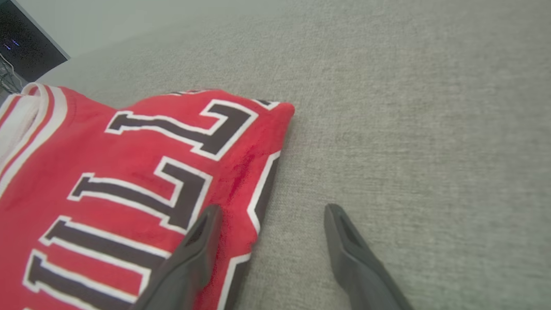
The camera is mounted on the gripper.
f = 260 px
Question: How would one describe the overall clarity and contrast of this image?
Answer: Slightly hazy, with low contrast

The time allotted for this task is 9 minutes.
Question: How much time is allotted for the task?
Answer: 9 minutes

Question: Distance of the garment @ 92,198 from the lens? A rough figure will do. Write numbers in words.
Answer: ninety-four millimetres

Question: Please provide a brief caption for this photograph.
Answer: A lettered red jersey on grey fabric

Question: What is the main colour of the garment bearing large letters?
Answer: Red

